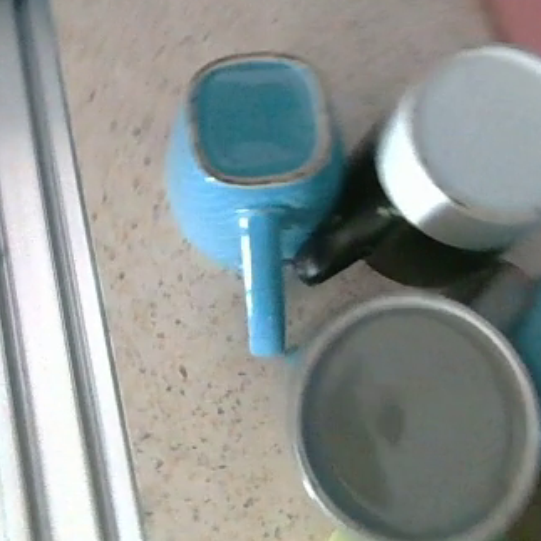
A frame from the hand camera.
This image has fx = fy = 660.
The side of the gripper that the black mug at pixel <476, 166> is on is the right.
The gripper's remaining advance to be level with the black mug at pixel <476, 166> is 14cm.
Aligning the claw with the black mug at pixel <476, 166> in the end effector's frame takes 7cm to the right and 2cm down.
